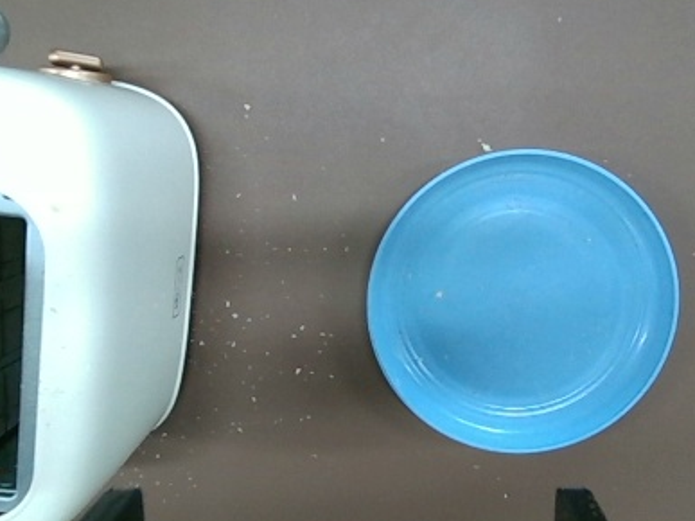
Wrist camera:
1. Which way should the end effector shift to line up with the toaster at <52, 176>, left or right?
left
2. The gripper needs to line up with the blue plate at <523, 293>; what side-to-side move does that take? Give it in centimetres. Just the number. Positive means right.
9.4
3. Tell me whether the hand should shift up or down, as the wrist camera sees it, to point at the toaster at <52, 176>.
up
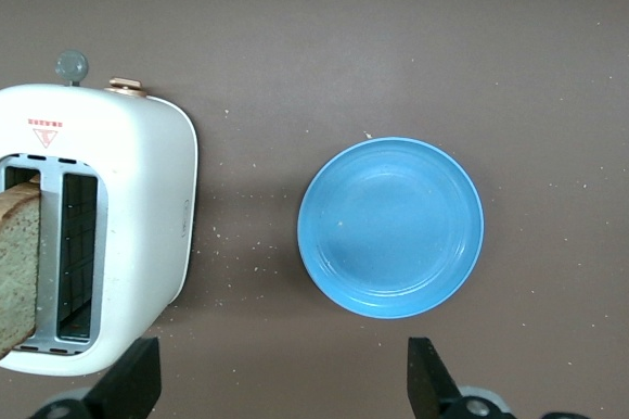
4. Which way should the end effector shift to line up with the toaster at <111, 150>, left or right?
left
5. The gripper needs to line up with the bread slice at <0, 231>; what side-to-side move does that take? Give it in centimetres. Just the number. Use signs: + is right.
-18.5
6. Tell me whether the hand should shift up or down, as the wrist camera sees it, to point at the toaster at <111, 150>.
up
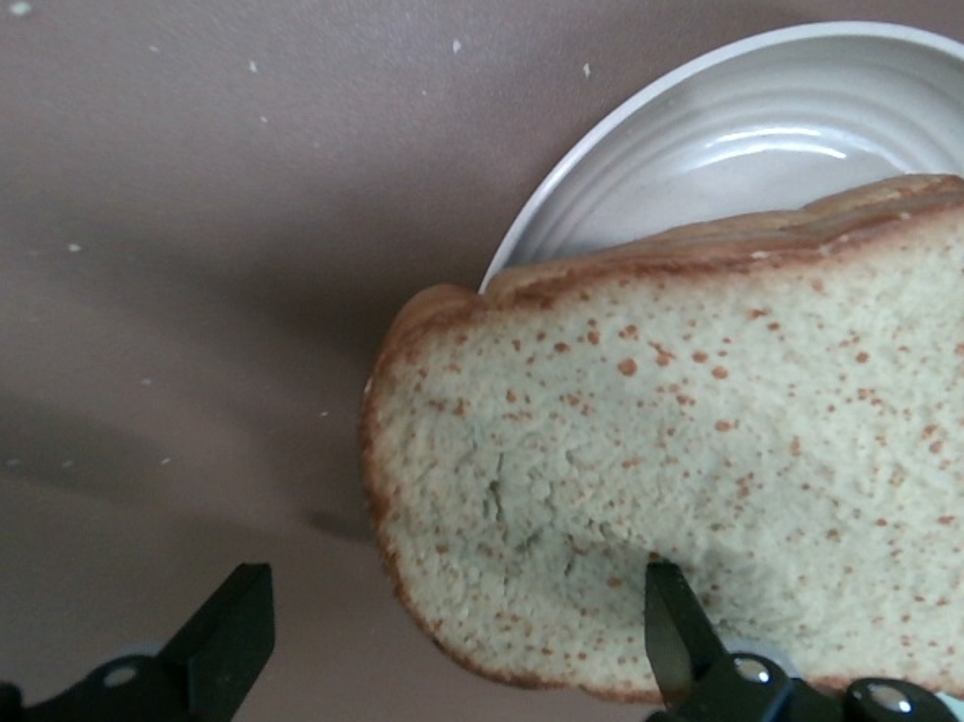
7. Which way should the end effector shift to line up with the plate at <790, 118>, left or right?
right
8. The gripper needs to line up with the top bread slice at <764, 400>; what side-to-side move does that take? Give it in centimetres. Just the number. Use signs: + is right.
6.6
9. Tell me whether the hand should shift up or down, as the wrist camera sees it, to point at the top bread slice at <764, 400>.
up
